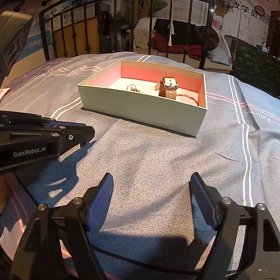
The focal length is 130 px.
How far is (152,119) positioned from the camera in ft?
0.591

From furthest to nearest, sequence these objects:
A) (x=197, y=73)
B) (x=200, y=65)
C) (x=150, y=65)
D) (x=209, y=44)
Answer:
1. (x=209, y=44)
2. (x=200, y=65)
3. (x=150, y=65)
4. (x=197, y=73)

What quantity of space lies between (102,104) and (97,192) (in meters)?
0.148

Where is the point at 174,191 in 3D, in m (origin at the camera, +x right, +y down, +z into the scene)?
(0.032, 0.049, 0.116)

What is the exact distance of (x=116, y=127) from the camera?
181mm

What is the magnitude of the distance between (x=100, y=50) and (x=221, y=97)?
86.3 cm

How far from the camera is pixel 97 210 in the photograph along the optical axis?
73 millimetres

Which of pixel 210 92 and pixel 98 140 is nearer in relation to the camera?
pixel 98 140

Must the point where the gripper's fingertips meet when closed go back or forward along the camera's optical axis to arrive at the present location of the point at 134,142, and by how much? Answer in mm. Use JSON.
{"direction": "forward", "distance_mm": 34}

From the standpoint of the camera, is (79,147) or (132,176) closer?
(132,176)

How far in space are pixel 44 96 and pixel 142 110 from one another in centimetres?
26.2

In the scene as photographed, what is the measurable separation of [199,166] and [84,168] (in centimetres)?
12.6

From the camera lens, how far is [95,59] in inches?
16.44

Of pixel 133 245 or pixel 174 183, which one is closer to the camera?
pixel 133 245

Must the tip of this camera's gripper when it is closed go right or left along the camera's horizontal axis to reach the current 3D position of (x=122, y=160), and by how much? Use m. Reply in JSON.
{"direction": "left", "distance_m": 0.031}

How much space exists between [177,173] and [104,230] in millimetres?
90

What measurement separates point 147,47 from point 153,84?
1.265 m

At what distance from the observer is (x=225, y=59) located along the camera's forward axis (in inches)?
38.06

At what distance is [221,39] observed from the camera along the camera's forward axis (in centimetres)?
104.4

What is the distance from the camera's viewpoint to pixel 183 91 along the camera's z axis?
0.860ft

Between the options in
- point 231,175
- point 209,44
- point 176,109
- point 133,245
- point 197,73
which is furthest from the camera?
point 209,44

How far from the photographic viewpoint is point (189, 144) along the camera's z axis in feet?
0.523

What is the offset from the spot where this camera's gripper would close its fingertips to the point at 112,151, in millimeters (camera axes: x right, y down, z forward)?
(-44, -23, 24)

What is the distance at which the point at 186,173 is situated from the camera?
5.01 inches

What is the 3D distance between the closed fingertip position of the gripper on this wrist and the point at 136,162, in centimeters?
2.4

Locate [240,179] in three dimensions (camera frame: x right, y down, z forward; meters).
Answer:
(0.115, 0.046, 0.116)

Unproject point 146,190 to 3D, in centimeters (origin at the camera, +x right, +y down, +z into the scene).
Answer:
(0.5, 4.8, 12.0)
